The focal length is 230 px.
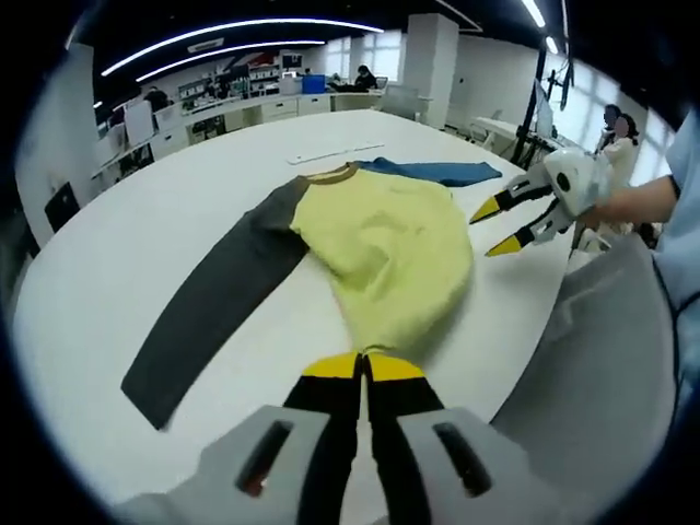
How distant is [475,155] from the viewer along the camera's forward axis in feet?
2.126

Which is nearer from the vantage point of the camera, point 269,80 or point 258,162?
point 258,162

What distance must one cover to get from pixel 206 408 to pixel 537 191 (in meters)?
0.448

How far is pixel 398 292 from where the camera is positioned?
22.9cm

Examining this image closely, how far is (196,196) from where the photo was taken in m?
0.395

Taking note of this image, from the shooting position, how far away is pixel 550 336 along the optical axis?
213mm

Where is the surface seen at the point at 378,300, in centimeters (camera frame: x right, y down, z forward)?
(1.9, 4.2, 22.8)

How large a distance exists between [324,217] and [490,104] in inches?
192.25

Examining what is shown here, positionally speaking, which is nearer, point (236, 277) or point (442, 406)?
point (442, 406)

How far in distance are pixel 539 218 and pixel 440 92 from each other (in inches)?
172.14

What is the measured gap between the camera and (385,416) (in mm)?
64

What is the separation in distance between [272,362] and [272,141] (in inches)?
26.21

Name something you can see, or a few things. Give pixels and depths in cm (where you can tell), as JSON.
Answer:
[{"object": "table", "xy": [131, 257]}, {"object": "shirt", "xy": [383, 246], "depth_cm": 28.1}]

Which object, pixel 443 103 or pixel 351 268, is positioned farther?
pixel 443 103

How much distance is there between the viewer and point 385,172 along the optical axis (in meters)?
0.454

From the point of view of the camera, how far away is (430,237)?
0.298m

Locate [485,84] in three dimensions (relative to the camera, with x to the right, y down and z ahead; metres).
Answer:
(2.457, -3.414, 3.076)

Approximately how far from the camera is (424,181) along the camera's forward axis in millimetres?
420
